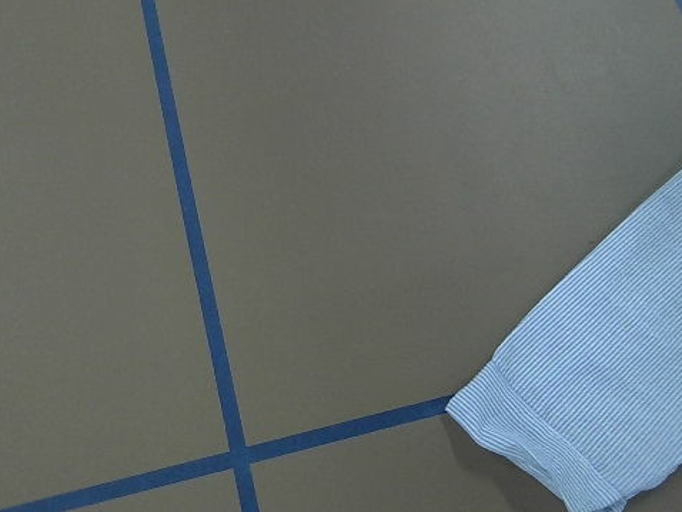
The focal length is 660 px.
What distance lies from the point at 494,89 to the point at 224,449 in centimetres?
31.2

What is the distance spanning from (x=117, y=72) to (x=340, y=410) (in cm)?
28.3

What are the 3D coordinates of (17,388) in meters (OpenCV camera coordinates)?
(-0.197, 0.081, 0.401)

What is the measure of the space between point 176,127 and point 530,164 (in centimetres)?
24.8

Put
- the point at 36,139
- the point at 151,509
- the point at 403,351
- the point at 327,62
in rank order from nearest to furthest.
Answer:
the point at 151,509 < the point at 403,351 < the point at 36,139 < the point at 327,62

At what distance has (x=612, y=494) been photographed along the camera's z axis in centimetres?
38.8

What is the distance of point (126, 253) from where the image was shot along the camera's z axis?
16.97 inches

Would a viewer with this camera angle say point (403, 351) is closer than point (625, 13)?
Yes

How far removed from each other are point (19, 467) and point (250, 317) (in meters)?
0.161

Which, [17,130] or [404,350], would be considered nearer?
[404,350]

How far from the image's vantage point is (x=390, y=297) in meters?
0.433

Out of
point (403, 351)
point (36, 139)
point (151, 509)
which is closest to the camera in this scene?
point (151, 509)

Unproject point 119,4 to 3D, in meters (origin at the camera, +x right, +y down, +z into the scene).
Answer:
(-0.163, -0.185, 0.489)

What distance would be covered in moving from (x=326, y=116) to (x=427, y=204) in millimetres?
96

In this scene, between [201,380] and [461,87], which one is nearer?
[201,380]

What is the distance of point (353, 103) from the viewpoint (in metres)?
0.475

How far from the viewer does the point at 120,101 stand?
0.465 metres

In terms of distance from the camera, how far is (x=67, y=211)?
1.435 feet

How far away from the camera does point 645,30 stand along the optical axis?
1.669 feet

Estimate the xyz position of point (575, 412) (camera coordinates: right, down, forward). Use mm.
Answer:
(146, 98, 412)

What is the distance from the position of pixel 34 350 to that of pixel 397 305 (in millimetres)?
229

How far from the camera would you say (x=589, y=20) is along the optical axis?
0.509m

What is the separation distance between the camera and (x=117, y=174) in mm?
448
